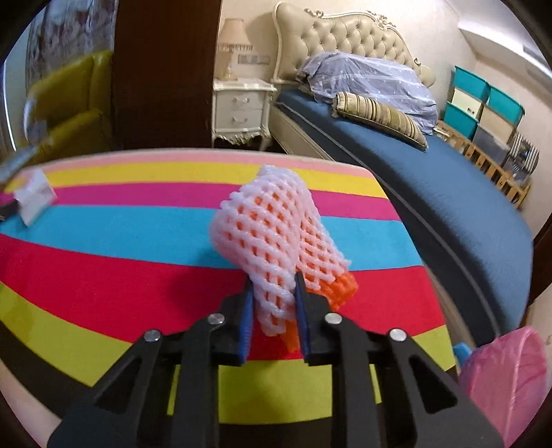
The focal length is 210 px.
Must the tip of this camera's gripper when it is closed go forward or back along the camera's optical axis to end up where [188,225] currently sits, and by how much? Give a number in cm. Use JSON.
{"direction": "forward", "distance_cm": 4.5}

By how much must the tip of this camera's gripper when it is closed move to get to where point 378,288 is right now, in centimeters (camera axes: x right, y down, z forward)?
(8.4, 1.3, 2.7)

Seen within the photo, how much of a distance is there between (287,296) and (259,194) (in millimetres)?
58

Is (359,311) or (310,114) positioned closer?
(359,311)

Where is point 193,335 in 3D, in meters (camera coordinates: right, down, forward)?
(-0.030, 0.040, 0.067)

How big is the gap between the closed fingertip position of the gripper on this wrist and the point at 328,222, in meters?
0.097

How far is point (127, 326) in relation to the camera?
4.17 inches

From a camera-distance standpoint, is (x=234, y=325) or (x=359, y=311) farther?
(x=359, y=311)

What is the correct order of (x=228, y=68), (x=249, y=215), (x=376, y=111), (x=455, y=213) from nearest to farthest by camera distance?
(x=249, y=215) → (x=455, y=213) → (x=376, y=111) → (x=228, y=68)

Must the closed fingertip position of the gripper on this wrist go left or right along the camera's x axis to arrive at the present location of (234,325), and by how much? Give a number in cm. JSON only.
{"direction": "left", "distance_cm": 1.8}

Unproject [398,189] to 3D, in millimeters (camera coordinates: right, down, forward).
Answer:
(438, -137, 661)

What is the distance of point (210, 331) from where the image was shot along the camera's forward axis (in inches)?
2.79

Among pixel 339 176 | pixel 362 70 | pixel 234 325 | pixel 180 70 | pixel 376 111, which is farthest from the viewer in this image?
pixel 362 70

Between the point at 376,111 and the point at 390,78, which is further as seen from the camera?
the point at 390,78

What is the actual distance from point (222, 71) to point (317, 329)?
1664 millimetres

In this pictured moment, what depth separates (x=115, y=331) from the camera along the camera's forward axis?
10.0 cm

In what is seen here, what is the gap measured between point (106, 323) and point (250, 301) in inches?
4.34

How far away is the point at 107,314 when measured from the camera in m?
0.106

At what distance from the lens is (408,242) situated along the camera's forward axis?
0.651ft

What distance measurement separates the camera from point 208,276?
0.145 meters

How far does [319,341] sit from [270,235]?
0.062m

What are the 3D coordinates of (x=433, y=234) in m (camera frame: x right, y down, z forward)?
(0.501, 0.021, 0.544)

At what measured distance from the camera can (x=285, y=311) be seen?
106 millimetres

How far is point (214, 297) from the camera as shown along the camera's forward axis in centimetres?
13.4

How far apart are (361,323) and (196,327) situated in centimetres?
11.5

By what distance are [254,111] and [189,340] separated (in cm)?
149.6

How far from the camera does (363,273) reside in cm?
16.5
